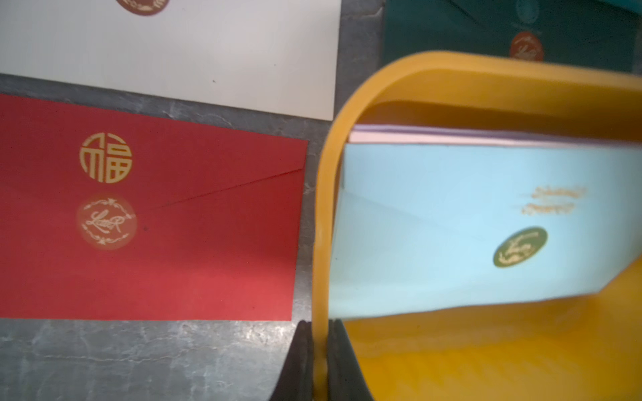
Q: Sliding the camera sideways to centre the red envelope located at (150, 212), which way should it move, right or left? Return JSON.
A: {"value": "left"}
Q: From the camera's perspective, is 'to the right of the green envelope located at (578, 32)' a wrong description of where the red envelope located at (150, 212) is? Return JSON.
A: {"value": "yes"}
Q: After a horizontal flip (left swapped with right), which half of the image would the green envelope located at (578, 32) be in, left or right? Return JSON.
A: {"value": "left"}
